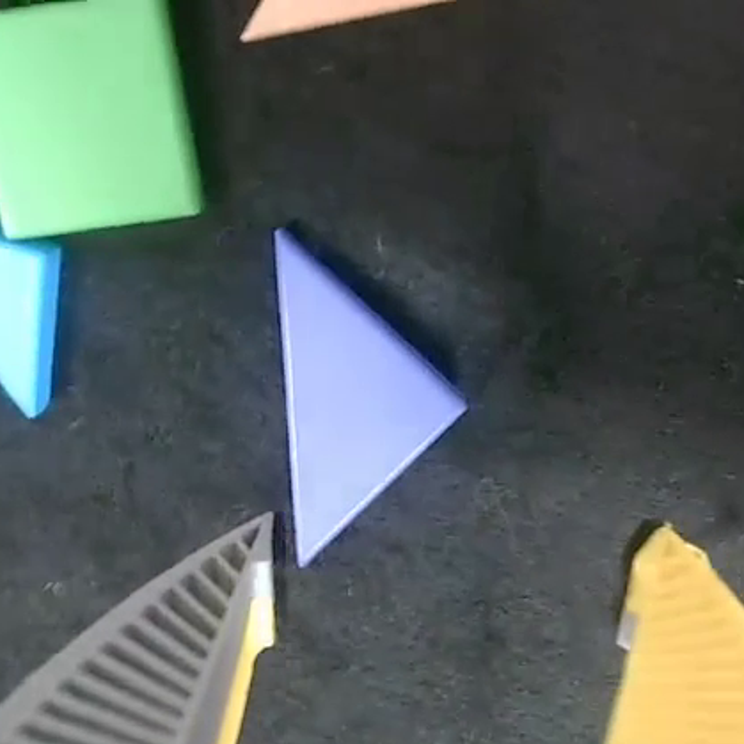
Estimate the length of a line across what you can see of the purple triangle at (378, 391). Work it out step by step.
Actual span ≈ 3.4 cm
Edge pixels: (284, 398), (455, 386)
Span in pixels = √((455 − 284)² + (398 − 386)²) = 171 px
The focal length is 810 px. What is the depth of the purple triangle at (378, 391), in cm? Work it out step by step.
Depth = focal length × actual span ÷ span in pixels = 810 × 3.4 ÷ 171 = 16.1 cm
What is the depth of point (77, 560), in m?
0.19
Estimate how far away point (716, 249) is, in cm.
15.4
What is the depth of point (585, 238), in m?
0.15
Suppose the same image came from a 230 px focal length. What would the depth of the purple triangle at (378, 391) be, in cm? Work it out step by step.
Depth = focal length × actual span ÷ span in pixels = 230 × 3.4 ÷ 171 = 4.6 cm
